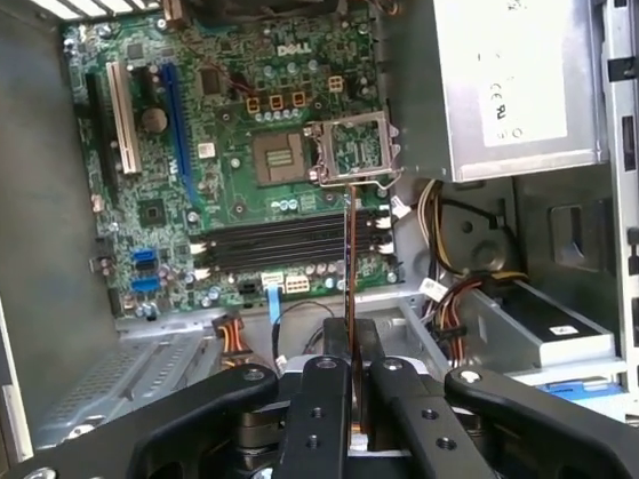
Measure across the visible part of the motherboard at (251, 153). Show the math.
Physical size ≈ 24.6 cm
Endpoints: (88, 174), (389, 136)
Size in pixels = √((389 − 88)² + (174 − 136)²) = 303 px
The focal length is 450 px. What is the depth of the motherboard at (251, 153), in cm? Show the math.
Distance = focal length × physical size ÷ size in pixels = 450 × 24.6 ÷ 303 = 36.5 cm
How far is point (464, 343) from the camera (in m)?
0.37
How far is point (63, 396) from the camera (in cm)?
29.8
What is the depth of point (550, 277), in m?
0.33
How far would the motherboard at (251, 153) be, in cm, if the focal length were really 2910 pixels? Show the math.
Distance = focal length × physical size ÷ size in pixels = 2910 × 24.6 ÷ 303 = 236.3 cm
